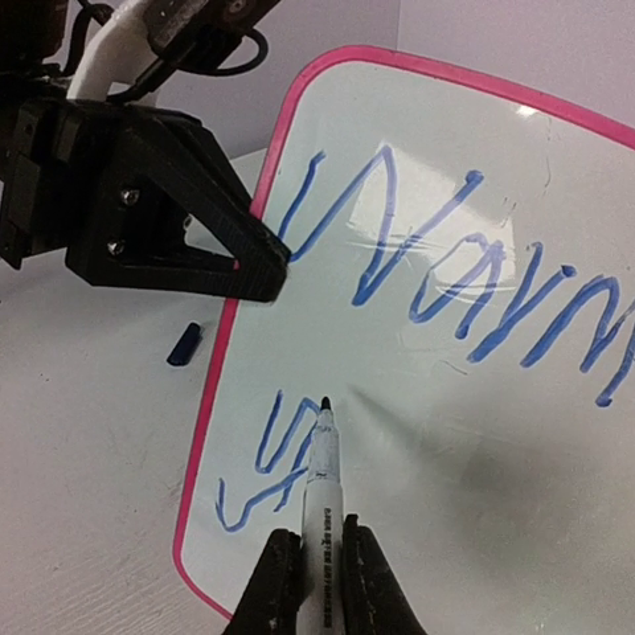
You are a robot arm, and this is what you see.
Query: Gripper pointing at the whiteboard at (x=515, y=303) with under 1 inch of offset from its axis? Yes or no?
Result: no
Query: Work out how far the gripper fingertips are from the white marker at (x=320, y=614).
Result: roughly 0.8 inches
